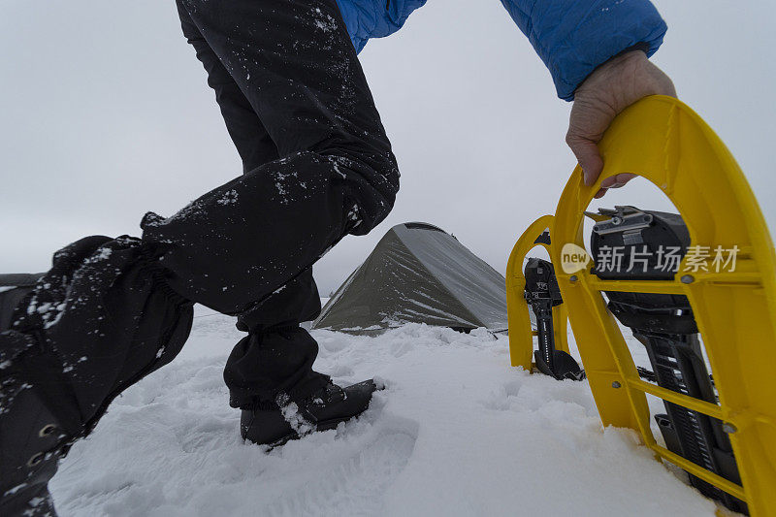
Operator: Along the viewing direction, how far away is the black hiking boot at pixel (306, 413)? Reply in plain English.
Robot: Roughly 0.757 m from the viewpoint.
